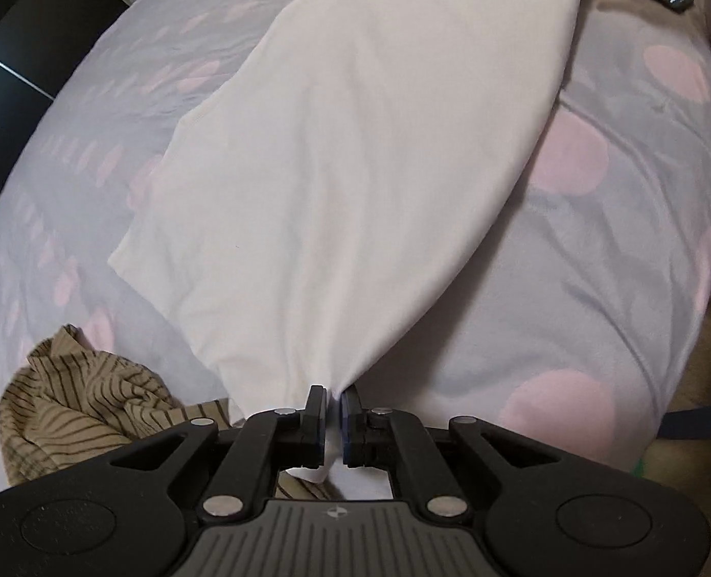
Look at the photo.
The range from the camera to the point at column 652, row 309 is 6.2in.
Between the point at column 564, row 212 and the point at column 239, row 169, the one that lies farther from the camera is the point at column 239, row 169.
In this image, the depth of the point at column 254, row 126 is roughly 11.3in.
